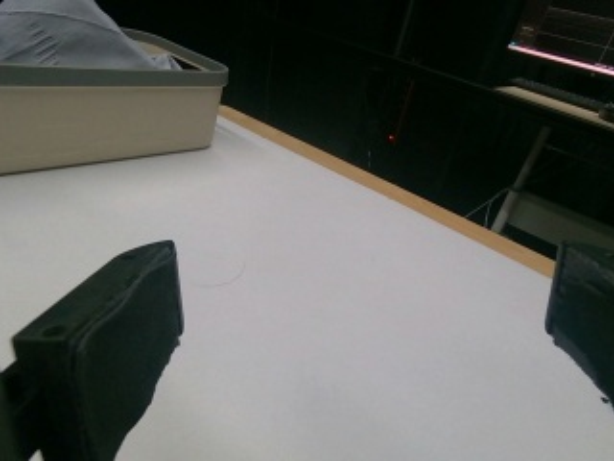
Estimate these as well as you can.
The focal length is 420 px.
Prompt: Find the depth of the cloth. No need to be exact. Write "unknown" for anything that's not in the picture.
Response: 376 millimeters

Prompt: Estimate how far from the lens the surface at (588, 52) is. No need to be exact.
Response: 1323 millimeters

Prompt: What's the depth to the tub at (68, 108)? No need to be exact. Write "unknown" for anything that's not in the picture.
Response: 350 millimeters

Prompt: Under 500 millimeters from the camera, the surface at (405, 237)? Write 1 for yes and 0 for no.
Response: 1

